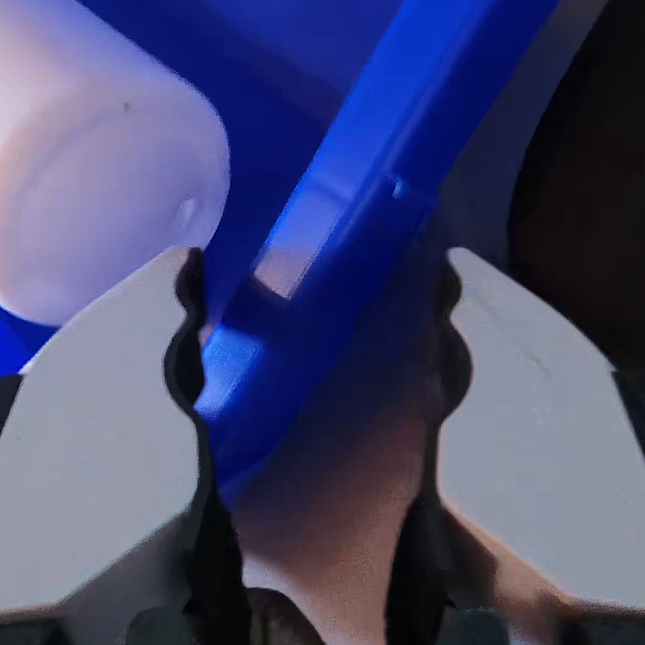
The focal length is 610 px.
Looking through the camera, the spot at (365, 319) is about 16.4 centimetres away.
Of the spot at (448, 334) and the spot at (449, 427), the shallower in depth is the spot at (449, 427).
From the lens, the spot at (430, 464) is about 7.8 centimetres away.
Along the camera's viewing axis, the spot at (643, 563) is 6.6 centimetres out.
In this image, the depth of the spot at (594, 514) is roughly 7.1 centimetres.
